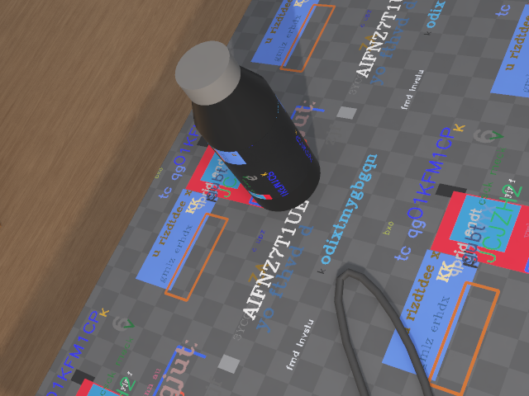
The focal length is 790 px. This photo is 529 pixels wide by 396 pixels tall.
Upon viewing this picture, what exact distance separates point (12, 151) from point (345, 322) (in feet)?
5.30

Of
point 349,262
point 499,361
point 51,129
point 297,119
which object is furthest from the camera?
point 51,129

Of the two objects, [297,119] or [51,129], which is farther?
[51,129]

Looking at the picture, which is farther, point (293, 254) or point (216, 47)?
point (293, 254)

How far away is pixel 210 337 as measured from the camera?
441mm

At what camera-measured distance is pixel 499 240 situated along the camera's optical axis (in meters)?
0.40

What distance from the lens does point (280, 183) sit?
441 millimetres

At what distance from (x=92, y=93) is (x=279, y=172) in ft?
4.96

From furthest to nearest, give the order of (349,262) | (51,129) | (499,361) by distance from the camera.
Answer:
(51,129), (349,262), (499,361)

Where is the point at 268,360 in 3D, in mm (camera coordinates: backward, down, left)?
(-419, 86, -2)

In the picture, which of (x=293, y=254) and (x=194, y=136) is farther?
(x=194, y=136)

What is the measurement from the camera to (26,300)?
162.5 cm

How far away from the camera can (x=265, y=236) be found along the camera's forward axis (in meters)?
0.46

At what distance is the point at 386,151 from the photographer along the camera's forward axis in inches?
17.96

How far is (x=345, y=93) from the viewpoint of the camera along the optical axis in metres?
0.49

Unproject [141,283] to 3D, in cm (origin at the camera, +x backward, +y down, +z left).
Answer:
(-47.9, 5.2, 7.4)

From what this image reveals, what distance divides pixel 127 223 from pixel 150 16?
584mm

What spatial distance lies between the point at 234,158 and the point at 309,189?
2.32 inches

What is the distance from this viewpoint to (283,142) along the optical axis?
0.42 metres

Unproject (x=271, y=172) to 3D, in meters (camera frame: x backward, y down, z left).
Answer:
(-0.431, -0.014, -0.004)

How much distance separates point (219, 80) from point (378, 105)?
0.427ft

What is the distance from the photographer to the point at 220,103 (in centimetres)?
39.2
